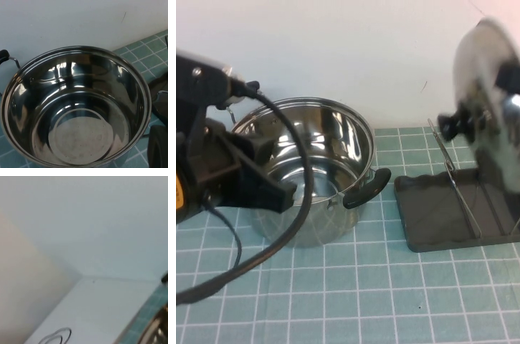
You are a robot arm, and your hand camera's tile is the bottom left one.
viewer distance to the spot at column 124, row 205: 0.7 m
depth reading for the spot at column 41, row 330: 1.2 m
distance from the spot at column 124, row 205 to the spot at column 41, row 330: 0.7 m
